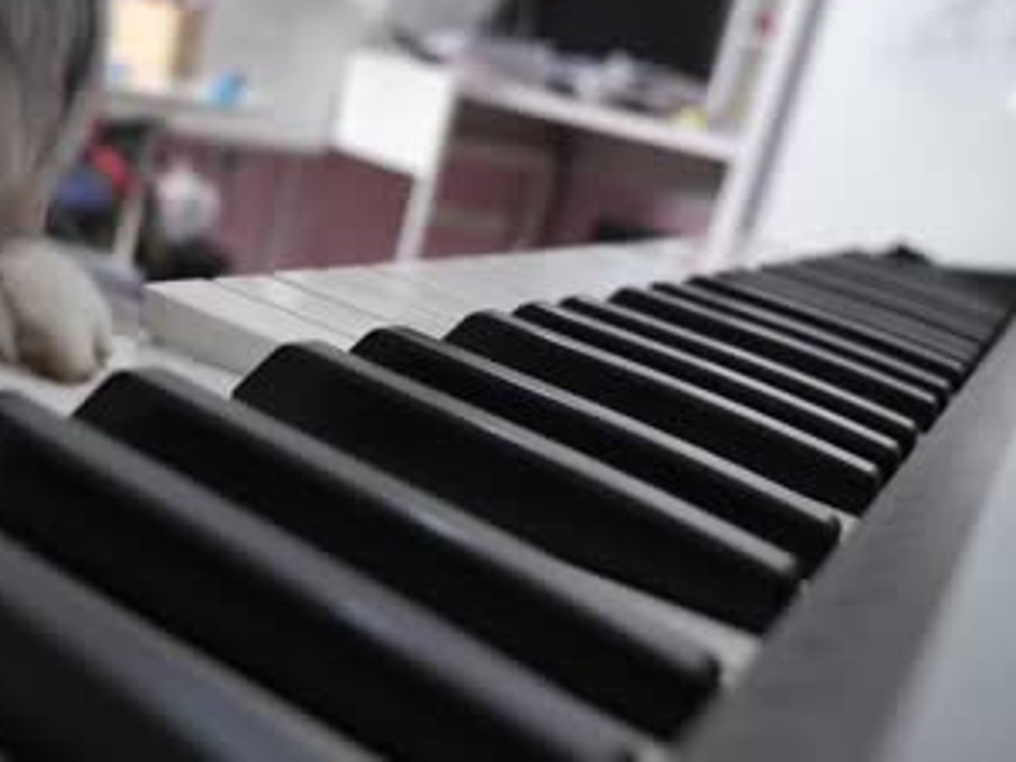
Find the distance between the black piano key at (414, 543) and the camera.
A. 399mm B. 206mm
B
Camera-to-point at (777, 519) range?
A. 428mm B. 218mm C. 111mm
B
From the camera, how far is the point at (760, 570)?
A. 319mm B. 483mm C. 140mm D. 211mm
D
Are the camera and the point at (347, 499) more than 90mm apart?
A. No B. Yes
B
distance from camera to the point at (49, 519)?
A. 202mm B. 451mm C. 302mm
A
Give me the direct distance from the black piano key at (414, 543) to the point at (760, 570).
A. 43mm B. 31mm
A
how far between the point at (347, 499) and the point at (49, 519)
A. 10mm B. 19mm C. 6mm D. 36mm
D
